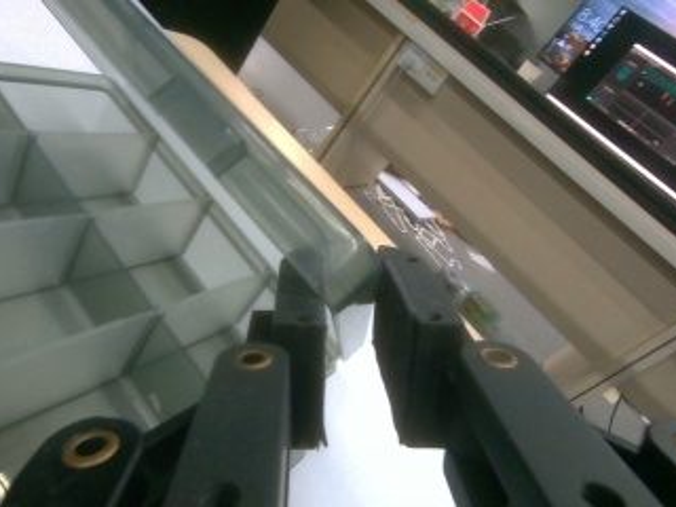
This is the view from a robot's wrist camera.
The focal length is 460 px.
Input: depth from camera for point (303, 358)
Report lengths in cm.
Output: 7.6 cm
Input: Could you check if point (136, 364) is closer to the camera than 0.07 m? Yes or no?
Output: no
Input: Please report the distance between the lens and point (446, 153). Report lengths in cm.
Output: 152.3 cm
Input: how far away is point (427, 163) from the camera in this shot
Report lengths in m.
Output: 1.567 m
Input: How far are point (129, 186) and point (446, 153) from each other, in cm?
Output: 139.7 cm
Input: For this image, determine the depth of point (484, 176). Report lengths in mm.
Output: 1477 mm
